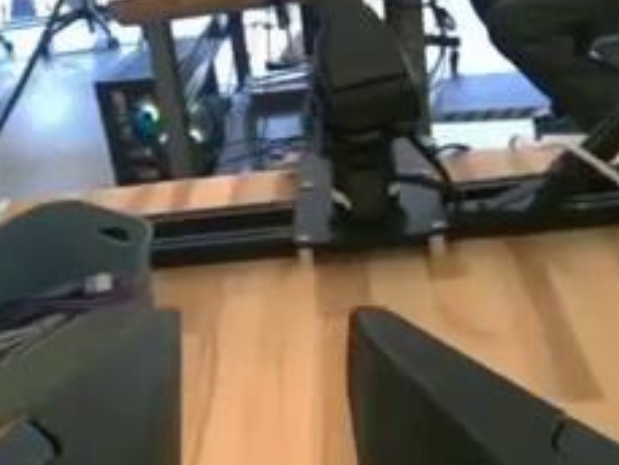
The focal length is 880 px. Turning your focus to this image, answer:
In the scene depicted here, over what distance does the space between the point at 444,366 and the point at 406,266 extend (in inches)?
25.30

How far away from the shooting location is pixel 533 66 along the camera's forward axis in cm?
221.2

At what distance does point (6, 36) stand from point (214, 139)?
6.884 ft

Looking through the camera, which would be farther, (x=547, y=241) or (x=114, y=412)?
(x=547, y=241)

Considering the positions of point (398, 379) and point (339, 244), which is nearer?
point (398, 379)

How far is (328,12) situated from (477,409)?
0.643 metres

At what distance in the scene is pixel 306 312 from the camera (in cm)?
68.3

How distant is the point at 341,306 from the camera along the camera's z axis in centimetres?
68.6

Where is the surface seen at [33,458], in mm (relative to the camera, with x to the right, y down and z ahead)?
(-21, 17, 66)

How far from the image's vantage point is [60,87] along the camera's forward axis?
3982 mm

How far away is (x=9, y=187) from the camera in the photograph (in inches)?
119.67

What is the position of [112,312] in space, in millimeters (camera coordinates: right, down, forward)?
(-148, 60, 643)

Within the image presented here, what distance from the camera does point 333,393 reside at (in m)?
0.592

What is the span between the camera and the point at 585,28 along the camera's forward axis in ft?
6.948

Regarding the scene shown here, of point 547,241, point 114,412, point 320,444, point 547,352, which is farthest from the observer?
point 547,241

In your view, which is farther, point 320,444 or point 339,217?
point 339,217

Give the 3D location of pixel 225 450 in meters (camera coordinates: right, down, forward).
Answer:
(-0.054, 0.136, 0.552)

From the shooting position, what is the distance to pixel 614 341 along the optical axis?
60.9 cm

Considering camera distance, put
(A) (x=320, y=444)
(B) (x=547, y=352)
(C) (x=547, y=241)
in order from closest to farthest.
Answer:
1. (A) (x=320, y=444)
2. (B) (x=547, y=352)
3. (C) (x=547, y=241)

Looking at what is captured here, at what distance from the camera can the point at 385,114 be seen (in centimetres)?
70.7

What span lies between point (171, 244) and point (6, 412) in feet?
0.779

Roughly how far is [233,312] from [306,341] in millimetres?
76

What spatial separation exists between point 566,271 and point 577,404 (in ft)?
0.513
